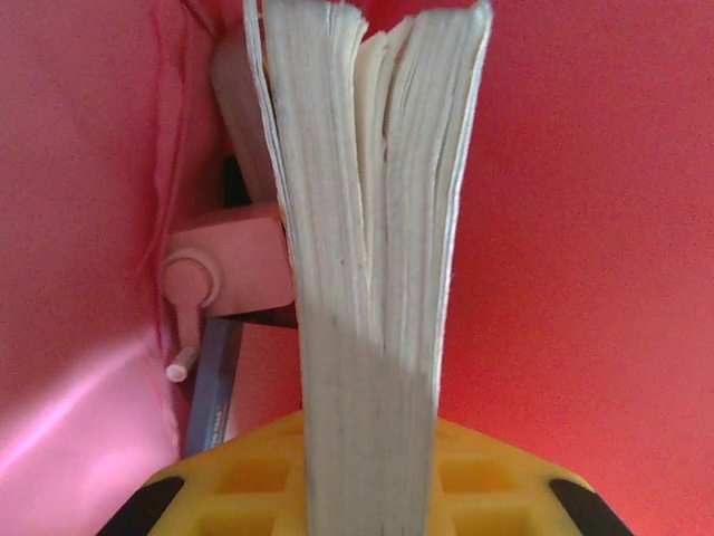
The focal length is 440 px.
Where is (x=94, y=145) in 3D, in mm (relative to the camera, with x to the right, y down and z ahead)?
(-89, -43, 149)

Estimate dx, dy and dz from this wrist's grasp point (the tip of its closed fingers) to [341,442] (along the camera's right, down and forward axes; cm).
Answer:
(-0.3, -1.3, -4.0)

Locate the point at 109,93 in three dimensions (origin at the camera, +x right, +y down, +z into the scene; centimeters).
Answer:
(-8.7, -6.3, 15.5)

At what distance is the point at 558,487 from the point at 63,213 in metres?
0.151

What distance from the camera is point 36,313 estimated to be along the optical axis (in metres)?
0.130

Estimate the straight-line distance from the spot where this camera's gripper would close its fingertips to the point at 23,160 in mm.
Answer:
121

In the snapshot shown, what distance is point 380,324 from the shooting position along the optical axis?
5.6 centimetres

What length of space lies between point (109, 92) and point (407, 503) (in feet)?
0.541

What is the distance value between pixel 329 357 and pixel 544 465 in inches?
1.56

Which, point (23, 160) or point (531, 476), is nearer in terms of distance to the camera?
point (531, 476)

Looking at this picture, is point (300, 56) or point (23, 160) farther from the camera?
point (23, 160)

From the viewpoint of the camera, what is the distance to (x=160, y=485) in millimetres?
62

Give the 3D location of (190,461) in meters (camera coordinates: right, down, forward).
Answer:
(-0.026, 0.030, 0.069)

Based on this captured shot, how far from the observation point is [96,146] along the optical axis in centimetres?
15.0

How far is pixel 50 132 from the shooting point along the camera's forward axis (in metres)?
0.133

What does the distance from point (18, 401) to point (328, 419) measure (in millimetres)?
119

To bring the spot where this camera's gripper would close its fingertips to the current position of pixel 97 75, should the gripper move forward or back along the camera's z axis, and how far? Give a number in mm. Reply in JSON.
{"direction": "forward", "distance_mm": 56}

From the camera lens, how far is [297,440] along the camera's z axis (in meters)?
0.075

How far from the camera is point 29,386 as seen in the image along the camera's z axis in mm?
128

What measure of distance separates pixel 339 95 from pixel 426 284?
0.027 meters

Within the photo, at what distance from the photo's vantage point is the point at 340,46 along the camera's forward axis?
56 mm

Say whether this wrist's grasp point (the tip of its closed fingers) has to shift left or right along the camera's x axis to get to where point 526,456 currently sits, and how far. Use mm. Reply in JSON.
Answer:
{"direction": "right", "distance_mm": 26}

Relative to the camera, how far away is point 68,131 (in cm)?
13.9

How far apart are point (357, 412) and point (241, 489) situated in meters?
0.030
